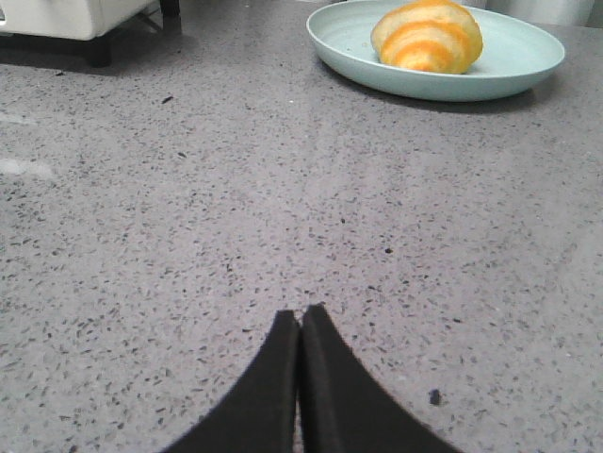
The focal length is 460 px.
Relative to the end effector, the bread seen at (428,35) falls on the right.
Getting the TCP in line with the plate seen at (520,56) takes 18.5 cm right and 6.0 cm up.
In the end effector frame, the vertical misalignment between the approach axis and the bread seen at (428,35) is 7.5 cm up.
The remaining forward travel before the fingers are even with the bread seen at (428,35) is 25.4 cm.
